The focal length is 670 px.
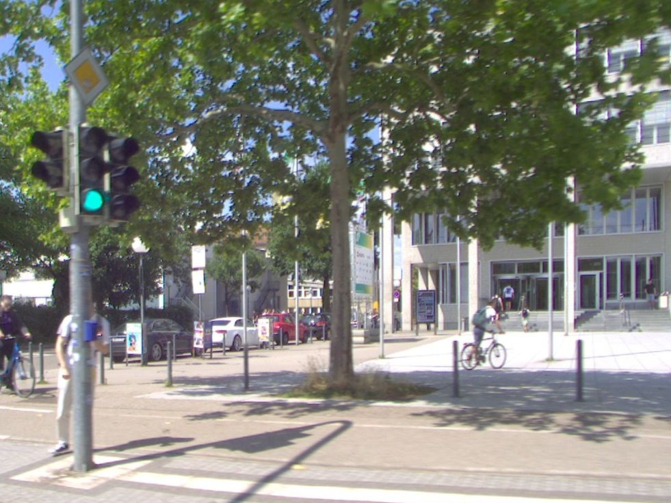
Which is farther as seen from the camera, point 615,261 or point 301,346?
point 615,261

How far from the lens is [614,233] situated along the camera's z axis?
47659 mm

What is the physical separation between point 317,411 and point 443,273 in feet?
147

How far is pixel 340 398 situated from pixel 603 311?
41171 millimetres

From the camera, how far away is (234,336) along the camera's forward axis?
87.5ft

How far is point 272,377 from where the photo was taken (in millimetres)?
15489

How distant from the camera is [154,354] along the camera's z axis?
21399mm

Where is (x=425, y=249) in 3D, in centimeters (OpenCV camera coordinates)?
(631, -7, 5130)

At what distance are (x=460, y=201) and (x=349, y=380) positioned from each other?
558 cm

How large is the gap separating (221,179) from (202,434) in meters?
8.18

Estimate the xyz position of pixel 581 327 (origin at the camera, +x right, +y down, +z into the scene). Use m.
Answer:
(14.23, 4.48, 42.71)

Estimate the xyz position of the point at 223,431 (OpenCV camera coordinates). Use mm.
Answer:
(-1326, 2056, 7770)

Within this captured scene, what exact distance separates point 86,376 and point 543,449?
4.37 m

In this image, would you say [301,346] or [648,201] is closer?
[301,346]

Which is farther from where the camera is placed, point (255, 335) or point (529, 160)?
point (255, 335)

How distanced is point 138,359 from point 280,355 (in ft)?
17.1

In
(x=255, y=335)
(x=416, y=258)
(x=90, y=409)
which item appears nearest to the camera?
(x=90, y=409)

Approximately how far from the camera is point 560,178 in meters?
9.56

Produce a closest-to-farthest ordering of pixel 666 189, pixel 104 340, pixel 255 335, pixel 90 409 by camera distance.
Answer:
pixel 90 409 < pixel 104 340 < pixel 255 335 < pixel 666 189

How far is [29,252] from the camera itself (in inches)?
1339

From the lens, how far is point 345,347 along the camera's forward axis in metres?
10.9

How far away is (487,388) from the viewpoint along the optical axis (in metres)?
12.2

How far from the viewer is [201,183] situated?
14490 millimetres
